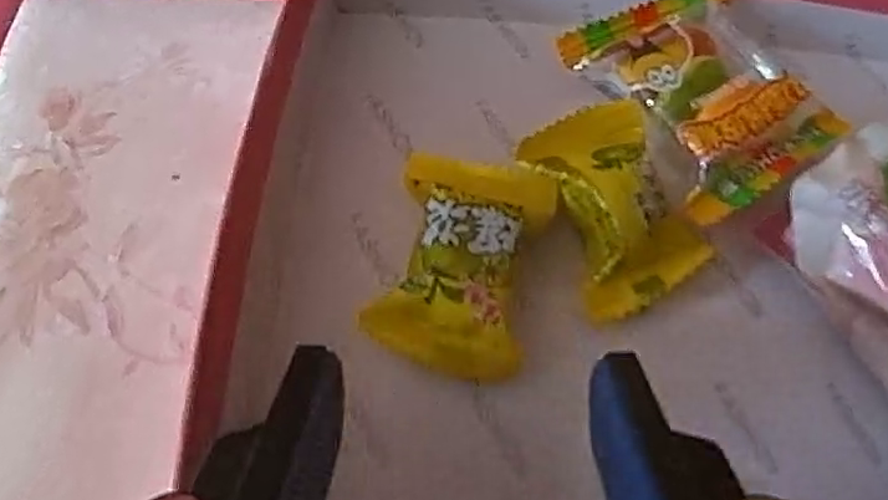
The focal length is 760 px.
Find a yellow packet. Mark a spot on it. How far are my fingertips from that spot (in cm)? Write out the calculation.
Where the fingertips would meet: at (458, 369), depth ≈ 13.1 cm
Yellow packet: at (445, 315), depth ≈ 14.1 cm
Forward = object depth - fingertip depth = 14.1 - 13.1 = 1.0 cm
Right of the fingertips ≈ -0.2 cm
Down from the fingertips ≈ -0.8 cm
Straight-line distance = √(forward² + right² + down²) = √(1.0² + (-0.2)² + (-0.8)²) = 1.3 cm
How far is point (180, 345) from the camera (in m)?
0.153
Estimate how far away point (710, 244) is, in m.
0.157
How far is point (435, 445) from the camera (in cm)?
14.3
